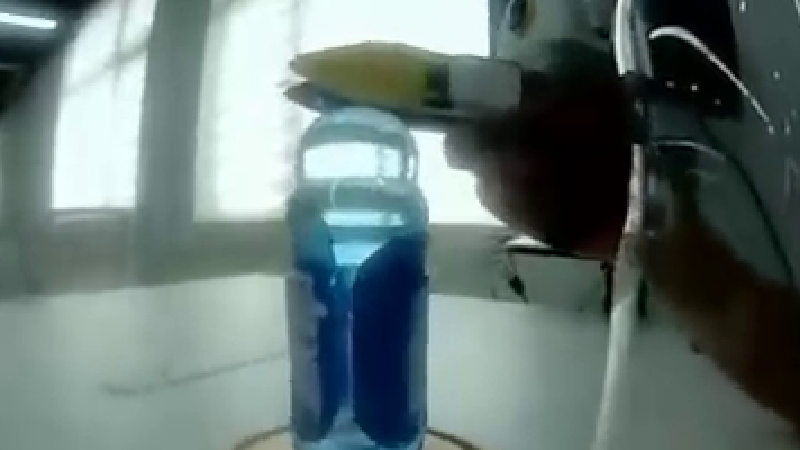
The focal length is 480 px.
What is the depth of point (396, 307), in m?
0.212
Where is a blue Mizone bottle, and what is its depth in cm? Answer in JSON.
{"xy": [358, 219], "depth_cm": 20.3}
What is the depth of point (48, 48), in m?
3.242
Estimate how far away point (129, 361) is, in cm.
46.4
